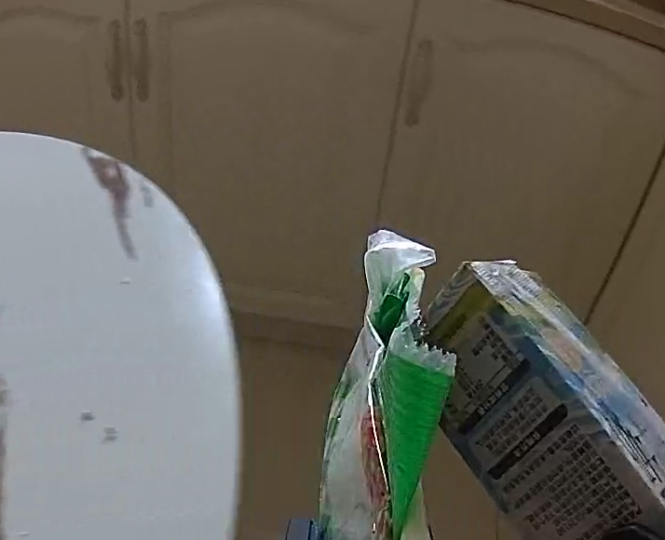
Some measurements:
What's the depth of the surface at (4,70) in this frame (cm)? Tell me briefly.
84.8 centimetres.
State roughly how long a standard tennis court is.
A standard tennis court is about 23.8 metres long.
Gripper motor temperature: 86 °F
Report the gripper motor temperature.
86 °F
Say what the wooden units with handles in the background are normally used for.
Storing household items
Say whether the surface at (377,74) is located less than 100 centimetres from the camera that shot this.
Yes.
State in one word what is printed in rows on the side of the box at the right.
Text
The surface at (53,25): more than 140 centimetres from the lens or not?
No.
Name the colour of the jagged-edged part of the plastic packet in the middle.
The jagged-edged part is green.
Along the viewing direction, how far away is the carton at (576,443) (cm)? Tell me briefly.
Somewhere near 14.3 centimetres.
